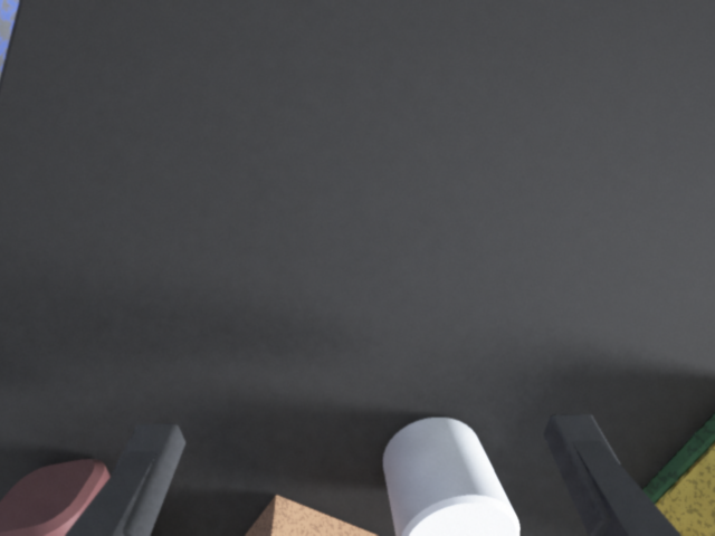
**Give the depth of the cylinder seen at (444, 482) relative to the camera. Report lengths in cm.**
about 11.0 centimeters

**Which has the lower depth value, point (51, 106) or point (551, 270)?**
point (51, 106)

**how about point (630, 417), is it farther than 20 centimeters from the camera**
no

